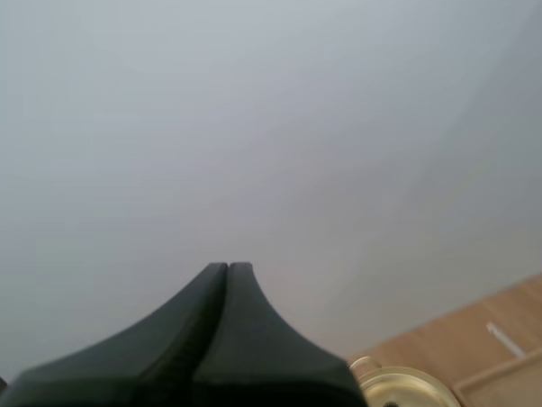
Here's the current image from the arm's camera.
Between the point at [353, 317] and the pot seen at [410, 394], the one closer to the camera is the pot seen at [410, 394].
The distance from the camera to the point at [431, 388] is 483mm.
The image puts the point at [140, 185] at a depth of 492mm.
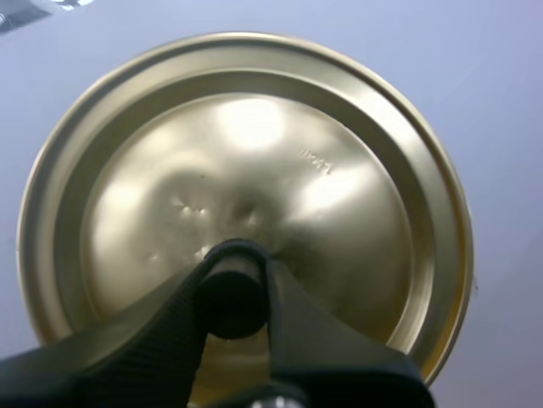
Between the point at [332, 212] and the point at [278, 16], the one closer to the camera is the point at [332, 212].
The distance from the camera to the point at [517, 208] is 425mm.
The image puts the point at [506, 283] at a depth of 454mm.
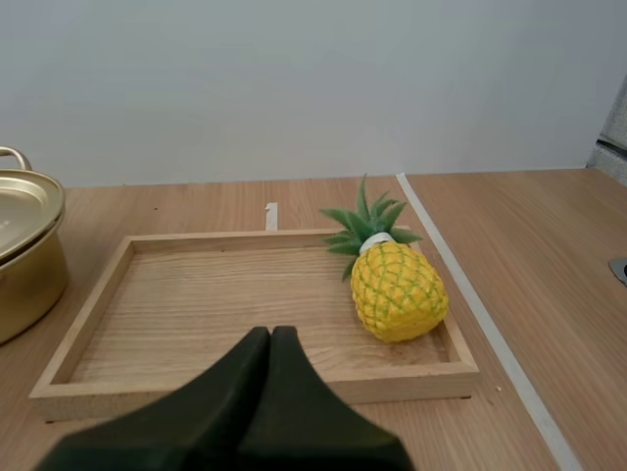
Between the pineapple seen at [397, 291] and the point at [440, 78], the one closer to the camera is the pineapple seen at [397, 291].
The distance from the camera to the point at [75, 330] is 251mm.
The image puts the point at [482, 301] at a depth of 306mm.
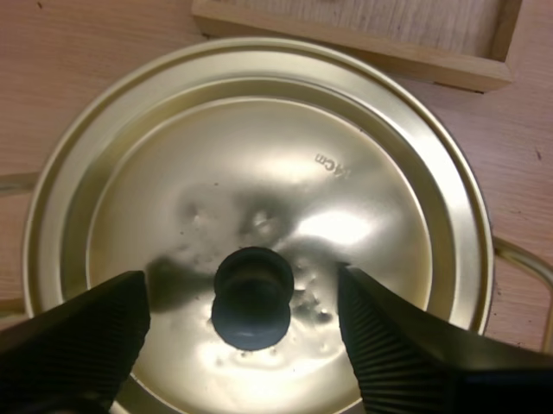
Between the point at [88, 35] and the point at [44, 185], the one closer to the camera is the point at [44, 185].
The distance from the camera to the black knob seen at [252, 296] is 98mm.
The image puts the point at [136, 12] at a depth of 178mm.
